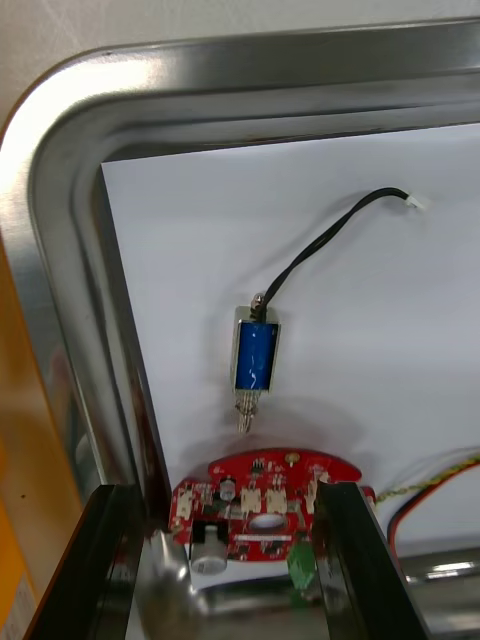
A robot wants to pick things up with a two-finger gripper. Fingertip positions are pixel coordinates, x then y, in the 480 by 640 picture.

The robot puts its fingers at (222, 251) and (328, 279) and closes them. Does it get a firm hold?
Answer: No

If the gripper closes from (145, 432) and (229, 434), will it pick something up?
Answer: No

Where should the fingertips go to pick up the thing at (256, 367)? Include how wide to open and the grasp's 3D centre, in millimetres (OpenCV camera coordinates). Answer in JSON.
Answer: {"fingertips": [[200, 333], [301, 354]], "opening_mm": 40, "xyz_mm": [8, 13, 150]}

